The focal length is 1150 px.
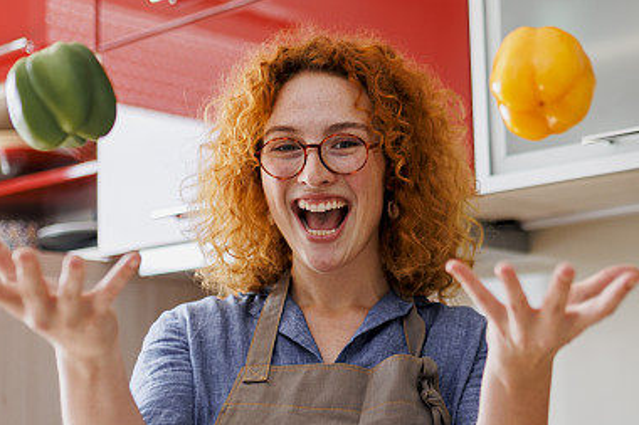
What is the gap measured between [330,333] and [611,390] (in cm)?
86

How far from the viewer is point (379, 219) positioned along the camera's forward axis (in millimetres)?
1239

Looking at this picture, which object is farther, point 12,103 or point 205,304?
point 205,304

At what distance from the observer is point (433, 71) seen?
1749 millimetres

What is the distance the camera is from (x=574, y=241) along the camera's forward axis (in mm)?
1959

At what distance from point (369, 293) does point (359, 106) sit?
0.20 metres

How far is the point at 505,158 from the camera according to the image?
1663 mm

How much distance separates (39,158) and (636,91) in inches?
56.3

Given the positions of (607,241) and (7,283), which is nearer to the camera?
(7,283)

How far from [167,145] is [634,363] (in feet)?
2.99

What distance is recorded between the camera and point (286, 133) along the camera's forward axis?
3.99 feet

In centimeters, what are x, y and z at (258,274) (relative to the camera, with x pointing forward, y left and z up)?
(127, 7, -7)

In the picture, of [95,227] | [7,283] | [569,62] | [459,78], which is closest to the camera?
[7,283]

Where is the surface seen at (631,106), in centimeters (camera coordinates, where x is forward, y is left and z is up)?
(154, -42, 14)

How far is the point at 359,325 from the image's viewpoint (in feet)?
4.03

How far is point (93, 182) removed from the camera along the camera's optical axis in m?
2.45

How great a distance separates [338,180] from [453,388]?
0.25 m

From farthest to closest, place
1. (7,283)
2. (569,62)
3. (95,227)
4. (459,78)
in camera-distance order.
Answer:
(95,227) → (459,78) → (569,62) → (7,283)

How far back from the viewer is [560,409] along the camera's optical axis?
6.48 feet

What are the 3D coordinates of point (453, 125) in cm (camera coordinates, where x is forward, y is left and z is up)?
(138, -16, 10)

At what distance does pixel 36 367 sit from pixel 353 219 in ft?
3.74

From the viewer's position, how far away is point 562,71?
3.66 feet

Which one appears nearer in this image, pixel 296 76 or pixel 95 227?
pixel 296 76
